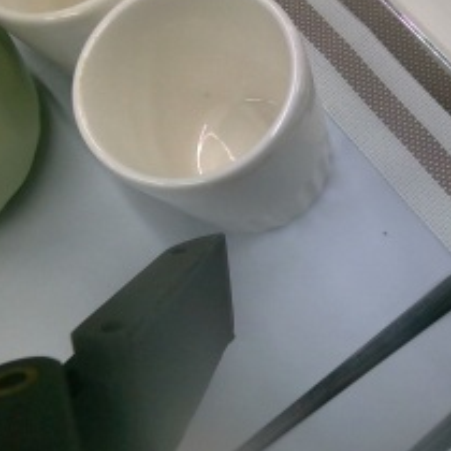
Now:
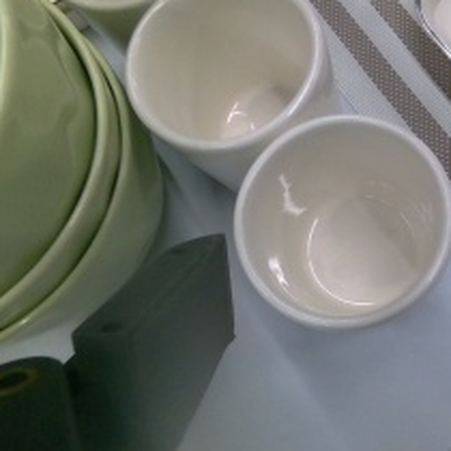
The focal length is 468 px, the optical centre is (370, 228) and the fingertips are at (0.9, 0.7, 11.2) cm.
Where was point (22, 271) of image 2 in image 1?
out of view
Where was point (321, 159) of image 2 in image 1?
[180, 39]
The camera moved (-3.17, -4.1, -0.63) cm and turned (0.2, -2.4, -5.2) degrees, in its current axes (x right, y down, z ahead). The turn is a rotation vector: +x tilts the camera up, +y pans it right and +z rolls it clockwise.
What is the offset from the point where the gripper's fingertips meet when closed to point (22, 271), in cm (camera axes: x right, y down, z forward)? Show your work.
In image 1: out of view, so can't triangulate
Estimated depth ≈ 12.3 cm
Right of the camera = (x - centre x) · depth / focal length = (22 - 370) · 12.3 / 468 = -9.1 cm
Down from the camera = (y - centre y) · depth / focal length = (271 - 228) · 12.3 / 468 = 1.1 cm
From the fingertips = (right, down, depth) - fingertips = (-9.1, 1.1, 12.3) - (0.9, 0.7, 11.2) = (-10.0, 0.4, 1.1) cm
If I closed now, would that point be between the fingertips? no
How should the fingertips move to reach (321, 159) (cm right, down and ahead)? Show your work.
In image 1: (180, 39)
Lens distortion: small
Without the rotation = (180, 39) rotated by (-0.2, 2.4, 5.2) degrees = (220, 28)
Shift in y = 28 - 159 = -131 px
Pixels from centre = 28 - 228 = -200 px
Depth = (focal length · move down - pixels from centre · move ahead) / shift = (468 · (-4.1) - (-200) · (-0.63)) / (-131) = (-1918.8 - 126) / (-131) = -2044.8 / (-131) = 15.6 cm
Right of the camera = (x - centre x) · depth / focal length = (321 - 370) · 15.6 / 468 = -1.6 cm
Down from the camera = (y - centre y) · depth / focal length = (159 - 228) · 15.6 / 468 = -2.3 cm
From the fingertips = (right, down, depth) - fingertips = (-1.6, -2.3, 15.6) - (0.9, 0.7, 11.2) = (-2.5, -3.0, 4.4) cm
If I closed now, would that point be between the fingertips? no
